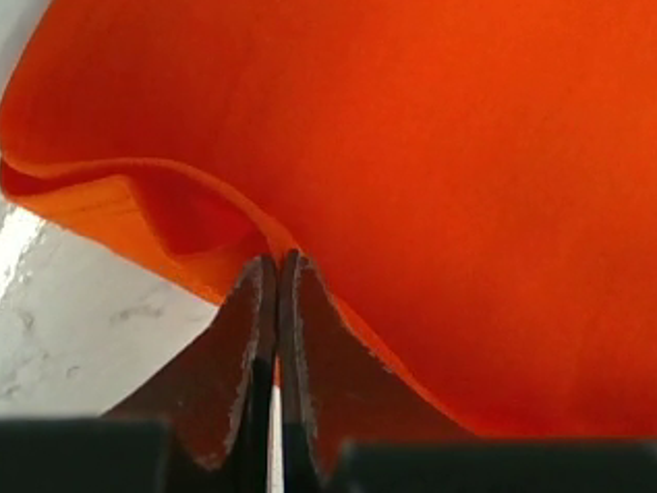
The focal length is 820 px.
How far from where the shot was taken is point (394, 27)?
245mm

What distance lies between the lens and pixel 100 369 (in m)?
0.260

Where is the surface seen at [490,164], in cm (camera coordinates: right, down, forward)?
(5.7, -2.9, 28.8)

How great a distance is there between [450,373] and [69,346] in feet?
0.493

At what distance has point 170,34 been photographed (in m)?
0.213

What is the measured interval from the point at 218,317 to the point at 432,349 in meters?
0.213

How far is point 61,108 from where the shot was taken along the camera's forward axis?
20.9 cm

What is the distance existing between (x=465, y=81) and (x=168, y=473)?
243 mm

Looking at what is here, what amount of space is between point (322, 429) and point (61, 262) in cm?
17.9

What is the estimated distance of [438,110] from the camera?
267 millimetres

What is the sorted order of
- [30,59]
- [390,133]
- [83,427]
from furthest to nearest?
[390,133] → [30,59] → [83,427]

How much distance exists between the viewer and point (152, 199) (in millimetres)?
213

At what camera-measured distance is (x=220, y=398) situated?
84 mm

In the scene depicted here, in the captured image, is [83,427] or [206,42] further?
[206,42]

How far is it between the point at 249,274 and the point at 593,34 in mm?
204

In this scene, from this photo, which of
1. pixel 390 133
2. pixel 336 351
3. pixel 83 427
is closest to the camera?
pixel 83 427

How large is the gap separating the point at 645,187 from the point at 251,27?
194mm

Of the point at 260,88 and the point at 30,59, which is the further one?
the point at 260,88

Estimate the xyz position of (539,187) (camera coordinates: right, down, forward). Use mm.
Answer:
(78, -22, 306)

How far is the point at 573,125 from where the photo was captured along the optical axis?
0.987 ft

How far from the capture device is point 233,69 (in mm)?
225

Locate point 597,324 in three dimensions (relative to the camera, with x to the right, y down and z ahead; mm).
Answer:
(115, 33, 358)

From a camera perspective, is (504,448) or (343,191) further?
(343,191)
